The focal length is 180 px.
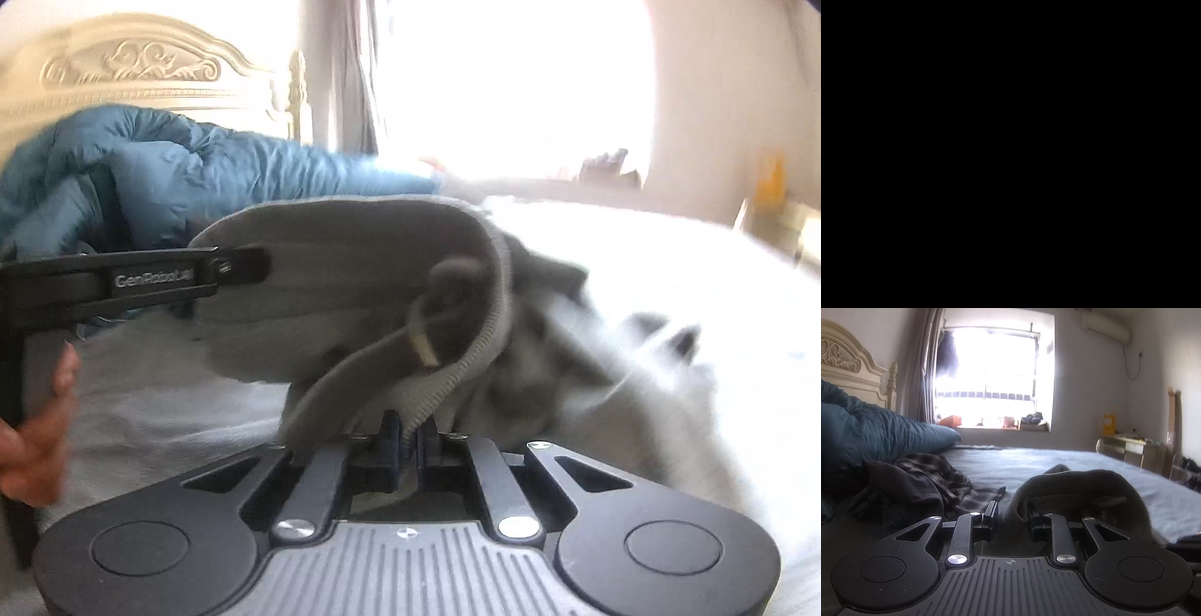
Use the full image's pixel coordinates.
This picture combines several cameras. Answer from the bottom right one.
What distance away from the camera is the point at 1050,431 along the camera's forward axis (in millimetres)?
2218

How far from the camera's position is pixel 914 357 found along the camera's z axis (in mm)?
1681

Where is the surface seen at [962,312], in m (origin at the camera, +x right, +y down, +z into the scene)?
(-0.663, -2.036, 1.831)

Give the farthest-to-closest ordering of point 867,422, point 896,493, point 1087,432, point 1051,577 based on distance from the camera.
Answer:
point 1087,432 > point 867,422 > point 896,493 > point 1051,577

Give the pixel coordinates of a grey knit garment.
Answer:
(1080, 488)

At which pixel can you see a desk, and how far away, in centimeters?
(1134,451), 163.5 centimeters

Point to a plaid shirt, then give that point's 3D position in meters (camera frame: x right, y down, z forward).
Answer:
[920,483], at (-0.211, 0.050, 0.395)

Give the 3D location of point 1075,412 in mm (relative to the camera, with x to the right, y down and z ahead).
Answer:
(811, -618, 2174)

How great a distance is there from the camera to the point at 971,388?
2367mm

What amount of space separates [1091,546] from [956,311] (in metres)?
2.802

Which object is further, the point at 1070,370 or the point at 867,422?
the point at 1070,370

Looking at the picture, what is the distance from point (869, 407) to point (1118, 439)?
226.9 centimetres

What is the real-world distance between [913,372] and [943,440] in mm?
1269

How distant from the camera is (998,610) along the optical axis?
3.9 centimetres

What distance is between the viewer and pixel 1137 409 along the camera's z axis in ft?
6.613

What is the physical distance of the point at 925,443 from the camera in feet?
2.964

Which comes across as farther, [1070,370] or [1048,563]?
[1070,370]

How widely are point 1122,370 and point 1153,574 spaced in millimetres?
2935

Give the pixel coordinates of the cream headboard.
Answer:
(844, 365)

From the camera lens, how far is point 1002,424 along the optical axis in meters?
2.493

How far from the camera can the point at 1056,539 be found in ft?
0.250

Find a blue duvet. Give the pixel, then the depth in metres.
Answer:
(876, 434), 0.550 metres
